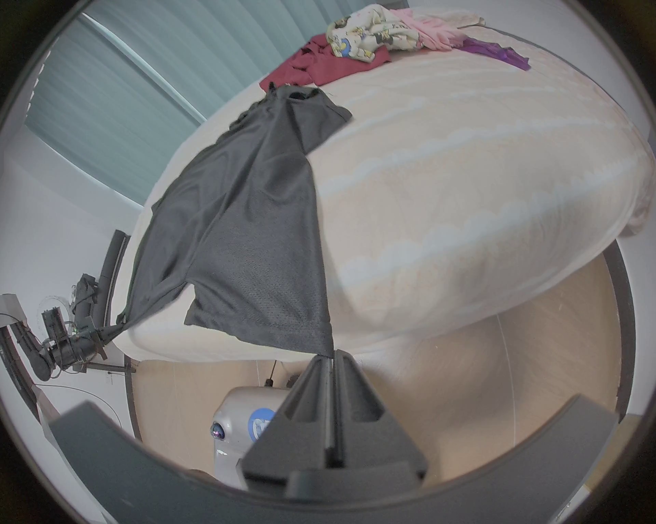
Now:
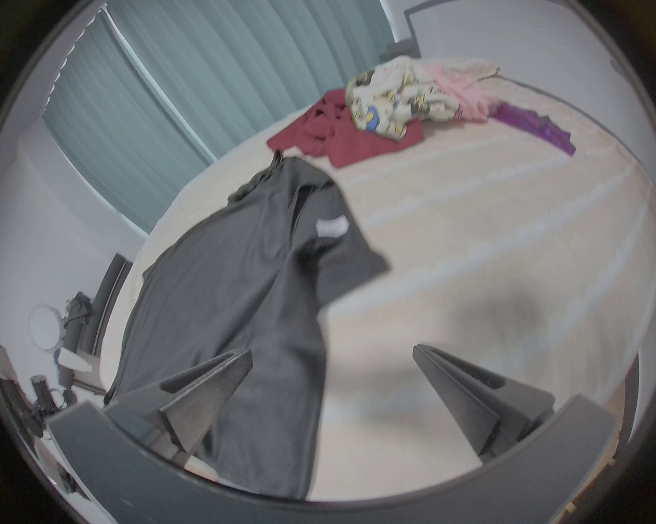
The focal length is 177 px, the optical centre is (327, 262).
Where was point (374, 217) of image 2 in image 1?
[345, 101]
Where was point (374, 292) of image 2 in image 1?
[342, 129]
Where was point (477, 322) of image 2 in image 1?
[414, 127]
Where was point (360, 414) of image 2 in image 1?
[333, 185]
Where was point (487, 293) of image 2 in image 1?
[421, 116]
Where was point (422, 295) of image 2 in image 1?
[374, 123]
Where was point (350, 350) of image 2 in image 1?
[325, 156]
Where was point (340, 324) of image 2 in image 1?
[319, 148]
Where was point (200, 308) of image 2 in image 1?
[211, 191]
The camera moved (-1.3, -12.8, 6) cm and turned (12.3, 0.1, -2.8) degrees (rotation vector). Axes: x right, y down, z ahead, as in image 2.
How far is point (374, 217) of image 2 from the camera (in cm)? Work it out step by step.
Same point in image 1: (345, 101)
Lens distortion: too large to triangulate
Depth by eye: about 17.3 cm
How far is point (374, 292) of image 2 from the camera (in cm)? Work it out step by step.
Same point in image 1: (342, 129)
Lens distortion: too large to triangulate
Depth by eye: about 13.2 cm
